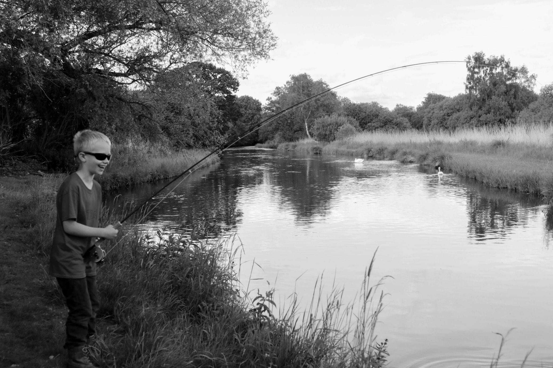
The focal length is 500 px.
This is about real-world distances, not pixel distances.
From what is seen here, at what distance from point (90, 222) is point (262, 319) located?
70.0 inches

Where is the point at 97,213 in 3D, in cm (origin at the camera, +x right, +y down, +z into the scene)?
(-124, 20, 345)

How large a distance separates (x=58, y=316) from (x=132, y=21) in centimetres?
1105

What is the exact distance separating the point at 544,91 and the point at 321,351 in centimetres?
439

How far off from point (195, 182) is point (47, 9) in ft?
39.9

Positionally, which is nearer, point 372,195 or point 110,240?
point 110,240

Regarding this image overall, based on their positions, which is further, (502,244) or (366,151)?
(366,151)

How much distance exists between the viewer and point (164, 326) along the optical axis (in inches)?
151

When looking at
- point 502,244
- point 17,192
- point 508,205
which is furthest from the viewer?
point 508,205

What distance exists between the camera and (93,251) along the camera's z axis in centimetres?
336

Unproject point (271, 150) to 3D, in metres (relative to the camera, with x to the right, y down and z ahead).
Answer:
(-0.62, -3.83, 57.37)

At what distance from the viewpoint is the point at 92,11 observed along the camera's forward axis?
12471 mm

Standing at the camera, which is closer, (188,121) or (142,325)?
(142,325)

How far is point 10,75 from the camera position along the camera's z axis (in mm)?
14645

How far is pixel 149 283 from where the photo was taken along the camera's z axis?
4.90 m

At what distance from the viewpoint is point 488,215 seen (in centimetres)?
1173

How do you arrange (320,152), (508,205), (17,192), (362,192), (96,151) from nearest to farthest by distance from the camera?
1. (96,151)
2. (17,192)
3. (508,205)
4. (362,192)
5. (320,152)

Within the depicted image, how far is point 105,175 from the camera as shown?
16687 mm

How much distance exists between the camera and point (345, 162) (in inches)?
1236

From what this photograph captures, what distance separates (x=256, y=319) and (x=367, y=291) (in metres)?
2.21

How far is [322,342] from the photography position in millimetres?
3779

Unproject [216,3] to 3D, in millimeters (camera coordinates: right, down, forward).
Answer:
(-1660, -5021, 13802)

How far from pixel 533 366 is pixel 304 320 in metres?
2.14
